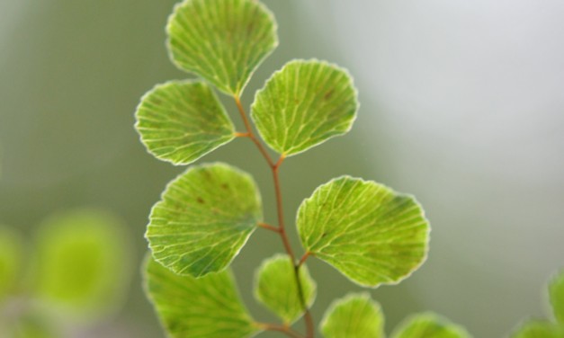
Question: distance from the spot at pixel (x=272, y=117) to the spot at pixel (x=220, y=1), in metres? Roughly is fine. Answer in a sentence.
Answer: In the real scene, the spot at pixel (x=272, y=117) and the spot at pixel (x=220, y=1) are separated by 0.01 metres, point to point.

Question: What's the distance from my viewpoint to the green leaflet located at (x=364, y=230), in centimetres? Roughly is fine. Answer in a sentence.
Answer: The camera sees the green leaflet located at (x=364, y=230) at a depth of 8 centimetres.

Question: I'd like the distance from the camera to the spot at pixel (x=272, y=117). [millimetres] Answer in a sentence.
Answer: Along the camera's viewing axis, the spot at pixel (x=272, y=117) is 77 millimetres out.

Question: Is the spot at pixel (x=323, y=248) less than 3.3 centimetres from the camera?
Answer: No.

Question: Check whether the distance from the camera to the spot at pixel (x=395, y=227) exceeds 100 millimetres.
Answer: No.

